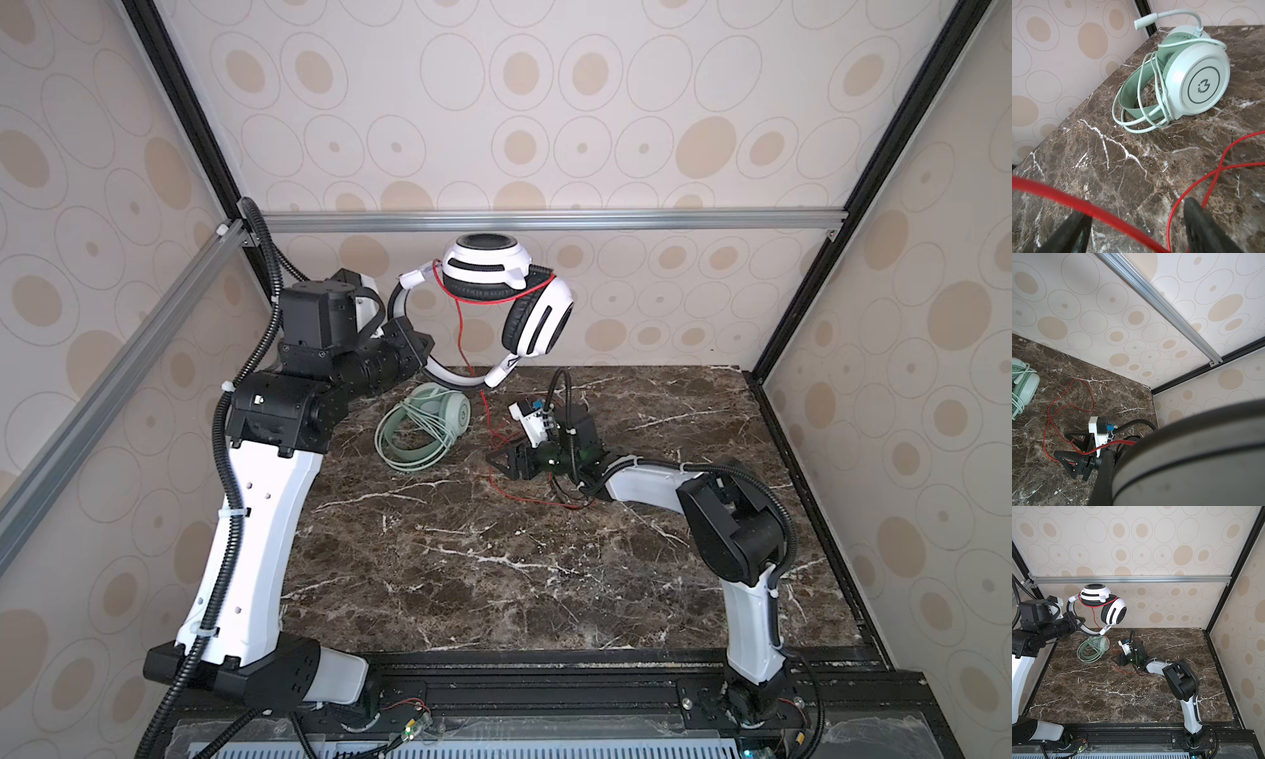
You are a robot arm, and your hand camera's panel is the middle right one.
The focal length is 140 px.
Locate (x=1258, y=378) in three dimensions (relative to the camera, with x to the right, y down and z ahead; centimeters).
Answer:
(53.4, -0.7, 74.3)

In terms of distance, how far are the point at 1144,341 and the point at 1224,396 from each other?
501 millimetres

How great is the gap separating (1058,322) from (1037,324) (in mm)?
78

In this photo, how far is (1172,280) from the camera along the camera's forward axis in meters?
0.438

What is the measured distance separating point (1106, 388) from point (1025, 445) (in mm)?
408

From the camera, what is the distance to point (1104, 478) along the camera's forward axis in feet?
0.233

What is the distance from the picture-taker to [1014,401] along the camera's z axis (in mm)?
339

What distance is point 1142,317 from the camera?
0.531m

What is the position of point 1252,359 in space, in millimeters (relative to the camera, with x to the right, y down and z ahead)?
(533, -90, 772)

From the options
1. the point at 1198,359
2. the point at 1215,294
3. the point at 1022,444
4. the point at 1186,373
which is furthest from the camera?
the point at 1186,373

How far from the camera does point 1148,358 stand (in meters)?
0.756

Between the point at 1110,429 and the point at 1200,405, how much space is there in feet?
2.086

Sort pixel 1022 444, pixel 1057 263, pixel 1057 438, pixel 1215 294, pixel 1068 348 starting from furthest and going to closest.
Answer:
pixel 1068 348, pixel 1215 294, pixel 1057 438, pixel 1022 444, pixel 1057 263

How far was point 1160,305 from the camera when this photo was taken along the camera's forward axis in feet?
1.516

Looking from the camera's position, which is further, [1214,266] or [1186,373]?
[1186,373]

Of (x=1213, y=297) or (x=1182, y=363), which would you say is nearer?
(x=1213, y=297)

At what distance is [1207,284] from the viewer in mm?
471

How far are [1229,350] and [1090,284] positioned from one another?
0.720 m

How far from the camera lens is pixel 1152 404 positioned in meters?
0.973

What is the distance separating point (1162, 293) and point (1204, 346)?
32.6 cm

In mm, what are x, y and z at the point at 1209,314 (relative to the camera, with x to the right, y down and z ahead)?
(256, -225, 573)

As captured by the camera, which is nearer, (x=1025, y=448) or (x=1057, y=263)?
(x=1057, y=263)

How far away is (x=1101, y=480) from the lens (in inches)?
2.74
